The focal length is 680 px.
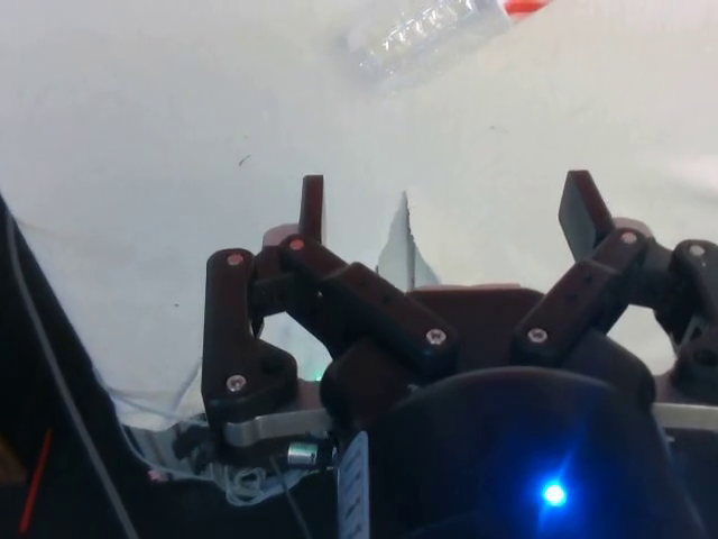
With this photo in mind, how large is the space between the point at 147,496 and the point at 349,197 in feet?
2.052

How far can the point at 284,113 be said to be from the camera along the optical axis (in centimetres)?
58.7

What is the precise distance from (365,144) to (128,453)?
65.1 centimetres

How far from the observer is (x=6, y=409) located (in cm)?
101.9

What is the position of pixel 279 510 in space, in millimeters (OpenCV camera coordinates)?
(-124, 348, 1044)

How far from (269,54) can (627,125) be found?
320 mm

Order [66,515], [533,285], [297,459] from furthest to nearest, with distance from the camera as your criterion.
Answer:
1. [66,515]
2. [297,459]
3. [533,285]

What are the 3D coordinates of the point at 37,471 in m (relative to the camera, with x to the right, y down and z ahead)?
(-0.498, 0.291, 1.059)

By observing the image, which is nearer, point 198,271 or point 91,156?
point 91,156

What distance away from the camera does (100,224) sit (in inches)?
26.17

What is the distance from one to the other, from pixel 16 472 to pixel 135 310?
0.468 m

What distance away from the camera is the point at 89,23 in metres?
0.523

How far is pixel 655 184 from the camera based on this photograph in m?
0.663

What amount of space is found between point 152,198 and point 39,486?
63.0 cm

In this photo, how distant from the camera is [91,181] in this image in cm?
62.7

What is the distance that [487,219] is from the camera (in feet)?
2.244

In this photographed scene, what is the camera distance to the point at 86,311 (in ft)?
2.469

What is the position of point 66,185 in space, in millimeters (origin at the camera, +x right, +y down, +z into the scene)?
(-270, -88, 630)

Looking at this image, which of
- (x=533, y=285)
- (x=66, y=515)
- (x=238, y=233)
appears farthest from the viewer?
(x=66, y=515)

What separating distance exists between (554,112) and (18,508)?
3.073 ft

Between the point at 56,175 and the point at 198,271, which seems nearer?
the point at 56,175

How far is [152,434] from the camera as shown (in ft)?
3.042
